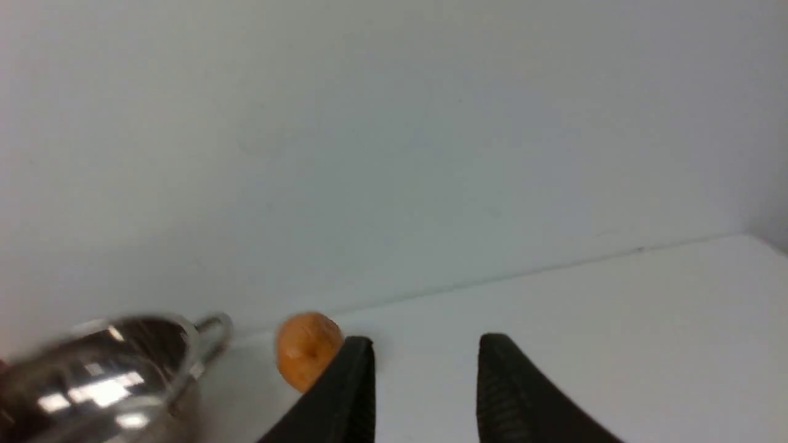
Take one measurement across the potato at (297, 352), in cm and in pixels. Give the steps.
Real size ≈ 6.4 cm
Endpoints: (281, 374), (326, 317)
Size in pixels = √((326 − 281)² + (374 − 317)²) = 73 px
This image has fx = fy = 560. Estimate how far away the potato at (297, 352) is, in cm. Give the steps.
Depth = focal length × real size ÷ size in pixels = 560 × 6.4 ÷ 73 = 49.1 cm
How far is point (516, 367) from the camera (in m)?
0.098
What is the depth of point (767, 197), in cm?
56.2
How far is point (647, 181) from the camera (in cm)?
55.6
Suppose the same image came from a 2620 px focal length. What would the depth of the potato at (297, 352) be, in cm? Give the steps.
Depth = focal length × real size ÷ size in pixels = 2620 × 6.4 ÷ 73 = 229.7 cm
